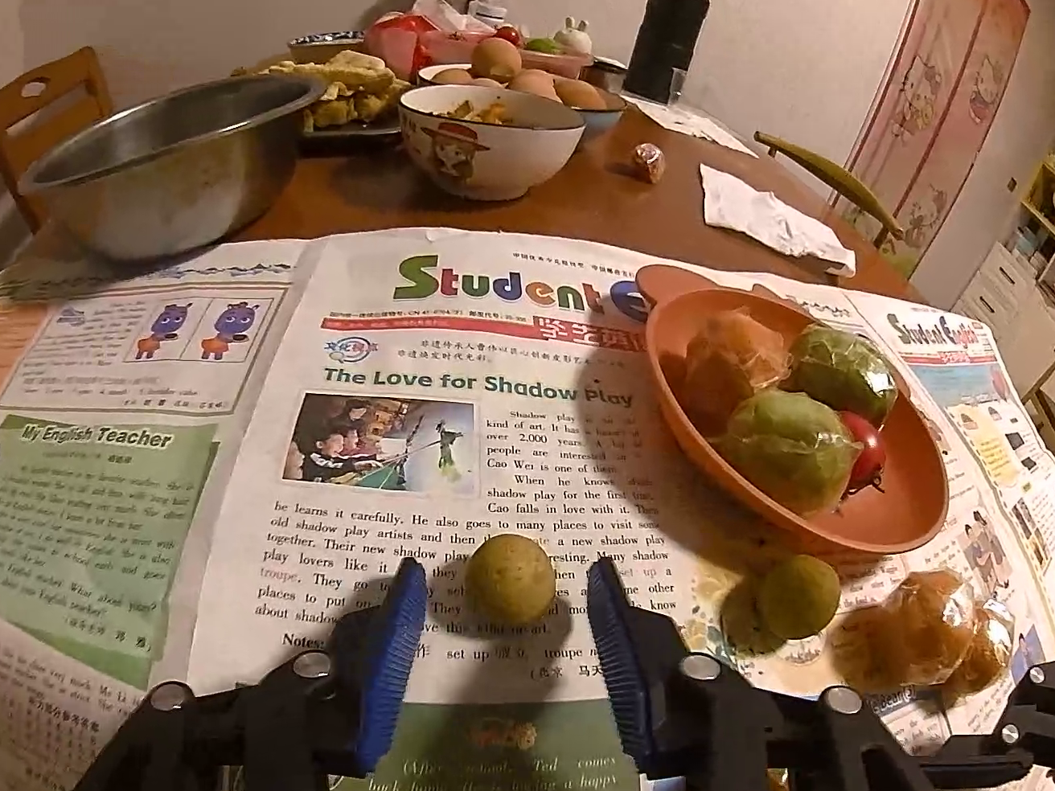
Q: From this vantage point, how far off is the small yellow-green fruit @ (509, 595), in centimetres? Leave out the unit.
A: 11.3
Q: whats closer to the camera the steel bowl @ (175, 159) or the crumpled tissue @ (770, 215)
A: steel bowl
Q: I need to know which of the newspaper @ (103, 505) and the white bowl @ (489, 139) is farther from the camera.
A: white bowl
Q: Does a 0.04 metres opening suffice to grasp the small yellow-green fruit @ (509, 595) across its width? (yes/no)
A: Yes
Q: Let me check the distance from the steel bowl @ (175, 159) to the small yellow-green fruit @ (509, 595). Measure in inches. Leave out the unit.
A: 8.6
